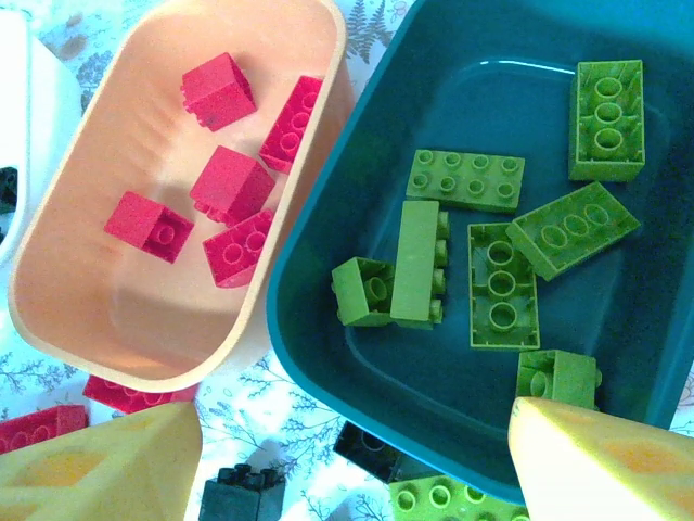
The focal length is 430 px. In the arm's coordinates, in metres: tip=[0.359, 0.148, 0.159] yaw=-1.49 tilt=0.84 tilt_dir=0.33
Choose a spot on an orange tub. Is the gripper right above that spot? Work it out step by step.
Orange tub: at (138, 320)
Going straight down, the gripper lands at: (414, 421)
Offset right in the image ≈ -0.186 m
Offset up in the image ≈ 0.067 m
Image right, in the arm's axes = (cos(yaw), sin(yaw)) = (cos(-1.49), sin(-1.49)) = (0.081, -0.997)
Image up, in the arm's axes = (-sin(yaw), cos(yaw)) = (0.997, 0.081)
Move = offset right * image right + offset up * image up = -0.186 * (0.081, -0.997) + 0.067 * (0.997, 0.081) = (0.052, 0.191) m
New position = tip + move = (0.359, 0.148) + (0.052, 0.191) = (0.411, 0.339) m
Distance to move = sqrt(0.052^2 + 0.191^2) = 0.198 m
Lined up (within 0.02 m)? 0.198 >= 0.02, so no
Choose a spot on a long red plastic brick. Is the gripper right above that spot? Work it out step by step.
Long red plastic brick: at (278, 151)
Going straight down, the gripper lands at: (414, 421)
Offset right in the image ≈ -0.080 m
Offset up in the image ≈ 0.167 m
Image right, in the arm's axes = (cos(yaw), sin(yaw)) = (cos(-1.49), sin(-1.49)) = (0.081, -0.997)
Image up, in the arm's axes = (-sin(yaw), cos(yaw)) = (0.997, 0.081)
Move = offset right * image right + offset up * image up = -0.080 * (0.081, -0.997) + 0.167 * (0.997, 0.081) = (0.160, 0.093) m
New position = tip + move = (0.359, 0.148) + (0.160, 0.093) = (0.519, 0.241) m
Distance to move = sqrt(0.160^2 + 0.093^2) = 0.185 m
Lined up (within 0.02 m)? 0.185 >= 0.02, so no
